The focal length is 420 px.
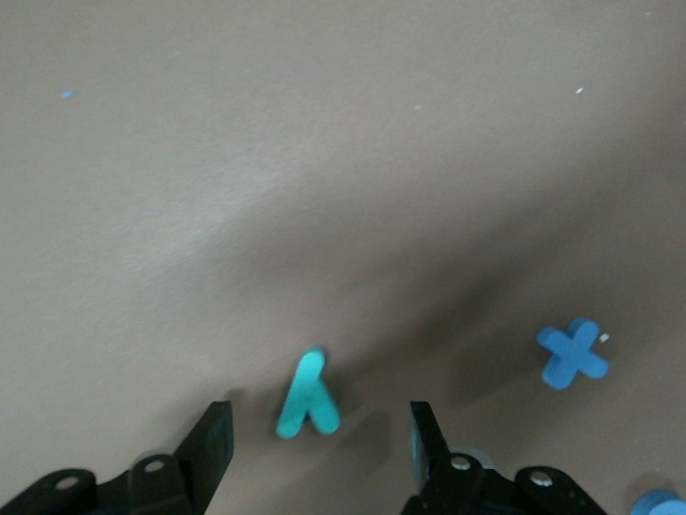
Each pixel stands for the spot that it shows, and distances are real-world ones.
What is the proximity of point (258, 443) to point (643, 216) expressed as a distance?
18.2 cm

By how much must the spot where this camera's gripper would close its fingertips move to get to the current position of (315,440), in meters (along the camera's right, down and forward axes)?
(-0.002, 0.009, 0.002)

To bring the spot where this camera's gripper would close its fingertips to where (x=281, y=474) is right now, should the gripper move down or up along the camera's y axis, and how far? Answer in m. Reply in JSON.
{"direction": "down", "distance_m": 0.023}

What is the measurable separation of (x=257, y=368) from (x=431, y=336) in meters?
0.070

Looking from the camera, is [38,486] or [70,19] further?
[70,19]

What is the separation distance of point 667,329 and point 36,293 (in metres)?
0.253

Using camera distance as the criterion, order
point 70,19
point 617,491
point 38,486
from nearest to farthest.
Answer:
point 38,486
point 70,19
point 617,491

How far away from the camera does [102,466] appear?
16.0 centimetres

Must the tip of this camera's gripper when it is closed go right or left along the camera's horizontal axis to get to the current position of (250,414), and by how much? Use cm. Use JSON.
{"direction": "left", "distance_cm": 2.8}

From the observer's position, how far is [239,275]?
0.159m

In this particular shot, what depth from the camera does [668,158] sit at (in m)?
0.169

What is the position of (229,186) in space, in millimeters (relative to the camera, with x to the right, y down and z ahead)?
(-44, -29, 156)

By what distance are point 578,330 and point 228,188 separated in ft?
0.486

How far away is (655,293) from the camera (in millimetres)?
173

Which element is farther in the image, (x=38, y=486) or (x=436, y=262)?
(x=436, y=262)

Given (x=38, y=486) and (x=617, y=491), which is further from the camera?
(x=617, y=491)

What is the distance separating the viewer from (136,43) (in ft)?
0.491

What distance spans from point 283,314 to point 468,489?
0.291ft

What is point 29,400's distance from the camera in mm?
156

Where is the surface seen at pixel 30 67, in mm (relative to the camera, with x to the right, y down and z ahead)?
(-113, -70, 147)

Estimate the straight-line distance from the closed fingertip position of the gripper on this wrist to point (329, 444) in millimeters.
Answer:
12

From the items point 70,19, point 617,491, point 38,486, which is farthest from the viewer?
point 617,491

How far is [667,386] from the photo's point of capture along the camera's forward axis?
0.176 metres

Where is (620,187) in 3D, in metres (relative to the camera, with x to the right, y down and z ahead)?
(0.112, -0.031, 0.168)

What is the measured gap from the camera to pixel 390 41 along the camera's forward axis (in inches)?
6.15

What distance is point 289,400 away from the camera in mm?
157

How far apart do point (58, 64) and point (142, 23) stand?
33 mm
